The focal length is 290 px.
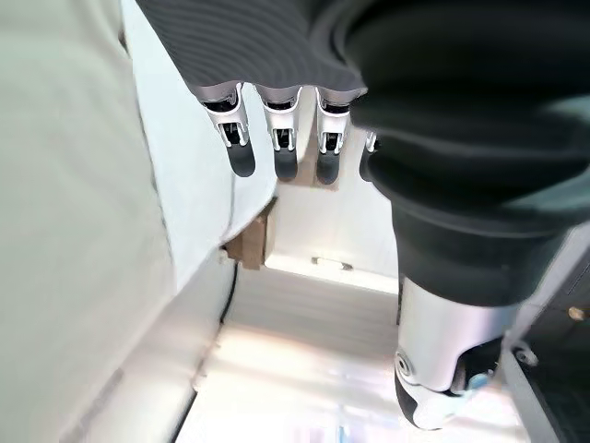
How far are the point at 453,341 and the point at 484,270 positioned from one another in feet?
0.067

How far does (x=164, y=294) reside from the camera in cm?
68.8

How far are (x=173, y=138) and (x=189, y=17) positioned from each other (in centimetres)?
60.7

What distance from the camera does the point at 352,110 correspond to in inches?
2.47

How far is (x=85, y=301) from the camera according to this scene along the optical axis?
43.5 cm

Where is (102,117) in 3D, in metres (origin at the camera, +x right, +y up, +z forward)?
(-0.275, 0.170, 0.397)

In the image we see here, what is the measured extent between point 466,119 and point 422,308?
4.3 centimetres

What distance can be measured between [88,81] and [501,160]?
47.5 cm

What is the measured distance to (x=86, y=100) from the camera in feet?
1.193

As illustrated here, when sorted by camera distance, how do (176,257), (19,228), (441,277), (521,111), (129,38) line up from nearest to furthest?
(521,111) → (441,277) → (19,228) → (129,38) → (176,257)

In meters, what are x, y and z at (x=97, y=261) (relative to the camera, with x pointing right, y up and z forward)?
(-0.310, -0.029, 0.438)

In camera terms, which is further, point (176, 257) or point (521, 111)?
point (176, 257)

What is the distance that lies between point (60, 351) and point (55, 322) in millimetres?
55

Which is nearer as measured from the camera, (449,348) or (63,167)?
(449,348)

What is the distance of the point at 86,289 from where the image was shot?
1.412ft

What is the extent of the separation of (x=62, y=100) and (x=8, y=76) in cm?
6.2

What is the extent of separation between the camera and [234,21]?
63mm

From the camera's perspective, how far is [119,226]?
0.471 meters

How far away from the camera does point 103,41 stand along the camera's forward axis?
37.3 cm

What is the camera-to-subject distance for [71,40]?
32.3cm

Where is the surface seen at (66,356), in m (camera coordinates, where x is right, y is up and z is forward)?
(-0.348, -0.168, 0.428)

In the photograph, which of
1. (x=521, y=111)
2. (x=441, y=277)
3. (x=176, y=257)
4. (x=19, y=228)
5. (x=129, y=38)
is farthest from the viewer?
(x=176, y=257)
